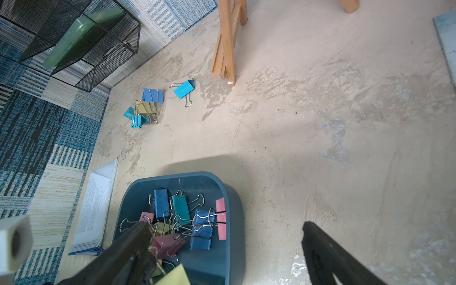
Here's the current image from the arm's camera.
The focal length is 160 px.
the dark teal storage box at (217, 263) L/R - Left
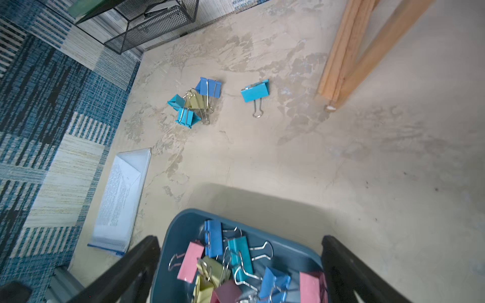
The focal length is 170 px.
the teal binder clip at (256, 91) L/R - Right
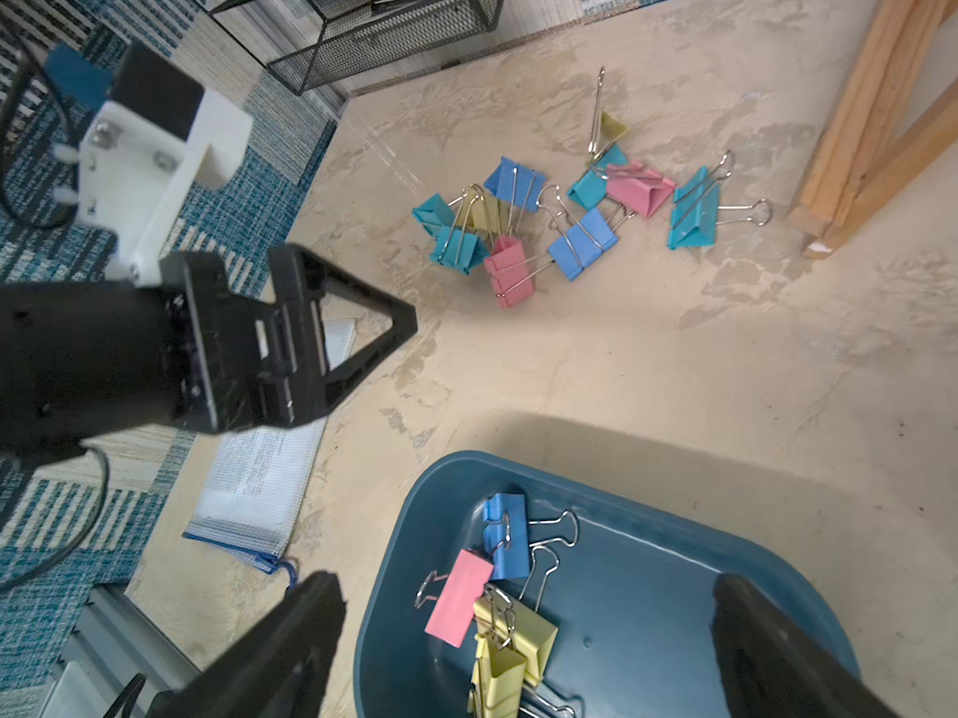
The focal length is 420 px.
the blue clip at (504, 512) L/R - Left
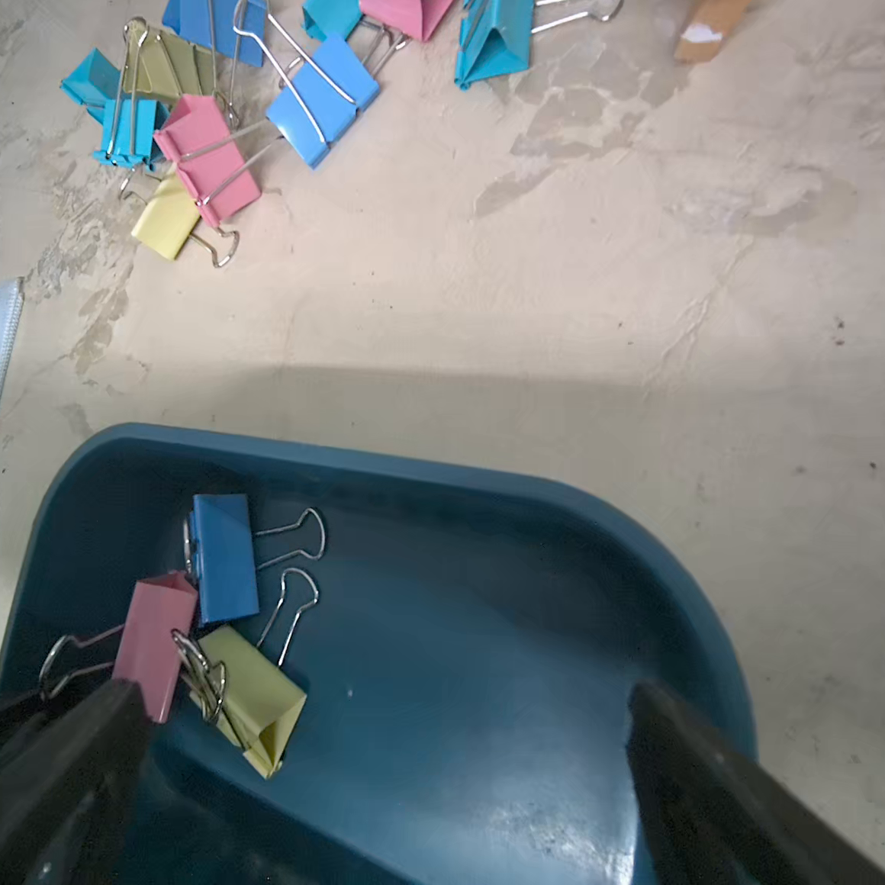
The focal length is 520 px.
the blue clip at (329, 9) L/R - Left
